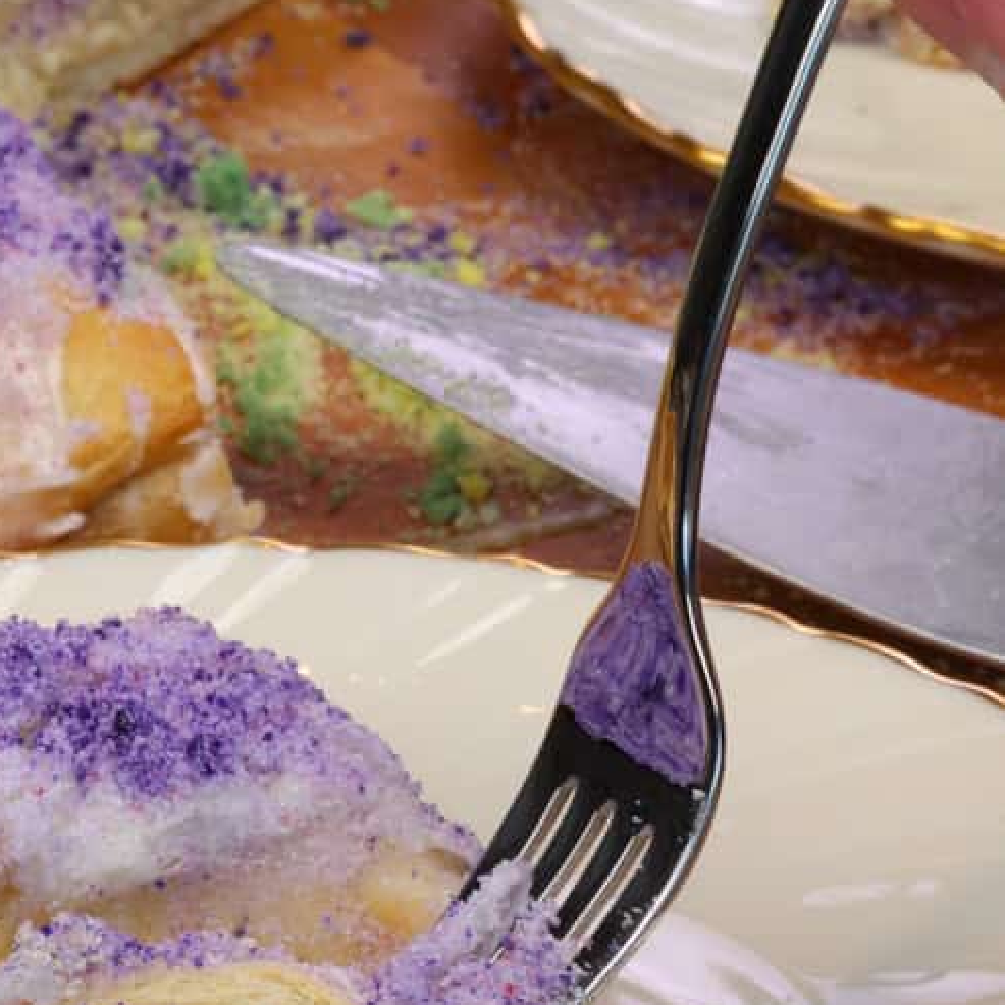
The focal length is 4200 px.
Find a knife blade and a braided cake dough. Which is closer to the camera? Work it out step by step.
Knife blade: at (771, 433), depth ≈ 51.3 cm
Braided cake dough: at (113, 963), depth ≈ 42.0 cm
Depths: 42.0 < 51.3
Closer to the camera: braided cake dough
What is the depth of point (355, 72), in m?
0.656
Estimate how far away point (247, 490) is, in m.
0.563
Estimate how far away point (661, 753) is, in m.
0.435
